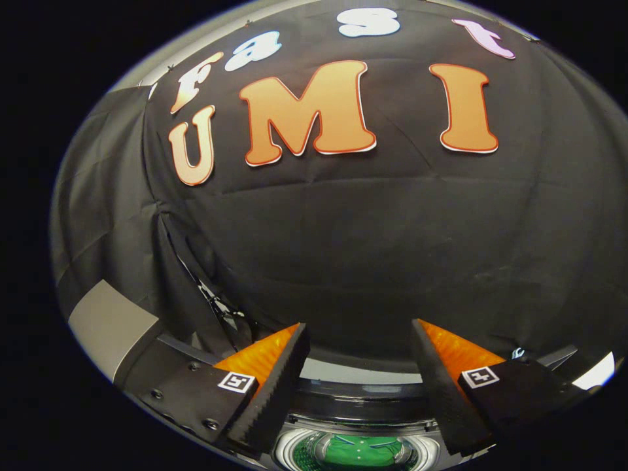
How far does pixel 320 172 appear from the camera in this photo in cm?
58.3

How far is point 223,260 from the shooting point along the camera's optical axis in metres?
0.939

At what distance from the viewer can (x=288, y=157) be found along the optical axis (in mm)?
601

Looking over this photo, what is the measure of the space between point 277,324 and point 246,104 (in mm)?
1120

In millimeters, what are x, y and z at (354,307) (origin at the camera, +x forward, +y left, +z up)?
(736, -139, -301)

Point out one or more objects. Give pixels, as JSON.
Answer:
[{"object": "round white washing-machine drum", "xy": [358, 451]}]

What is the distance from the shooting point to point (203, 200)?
814mm

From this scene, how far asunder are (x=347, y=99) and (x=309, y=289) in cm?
73.0

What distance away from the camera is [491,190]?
0.424 metres

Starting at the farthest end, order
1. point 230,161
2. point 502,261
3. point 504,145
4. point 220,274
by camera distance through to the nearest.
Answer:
1. point 220,274
2. point 230,161
3. point 502,261
4. point 504,145

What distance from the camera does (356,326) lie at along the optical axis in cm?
78.2

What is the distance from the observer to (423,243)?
0.549 meters

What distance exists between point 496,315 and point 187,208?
1.435m

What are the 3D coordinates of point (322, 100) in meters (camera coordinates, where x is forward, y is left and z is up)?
(0.499, 0.000, 0.442)

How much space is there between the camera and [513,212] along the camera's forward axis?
41.5 cm

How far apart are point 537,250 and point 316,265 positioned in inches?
30.28

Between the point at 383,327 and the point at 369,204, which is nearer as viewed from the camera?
the point at 369,204
